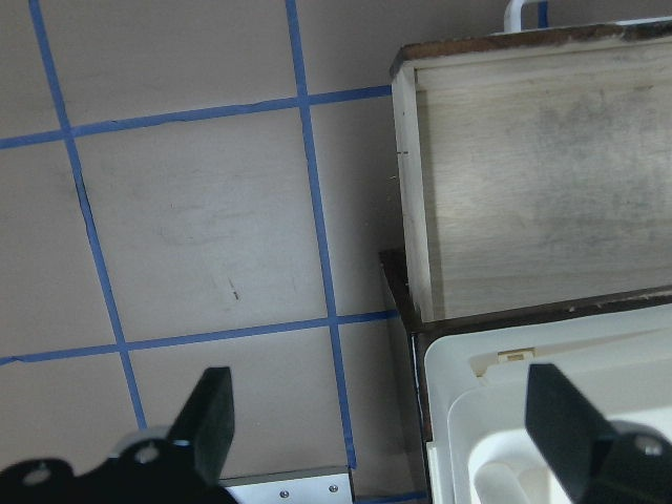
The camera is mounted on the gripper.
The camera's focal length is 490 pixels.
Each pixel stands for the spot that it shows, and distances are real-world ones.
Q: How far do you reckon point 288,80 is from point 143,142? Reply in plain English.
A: 16.0 cm or so.
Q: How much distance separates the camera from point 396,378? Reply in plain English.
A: 54.3 cm, roughly.
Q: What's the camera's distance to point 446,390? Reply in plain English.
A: 28.0 cm, roughly.
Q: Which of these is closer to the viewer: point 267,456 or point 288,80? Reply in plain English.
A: That's point 288,80.
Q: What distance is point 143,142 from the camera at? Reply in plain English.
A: Depth: 49.5 cm.
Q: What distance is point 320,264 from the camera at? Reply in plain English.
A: I'd say 52.3 cm.
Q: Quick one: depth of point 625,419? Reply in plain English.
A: Its depth is about 23.1 cm.
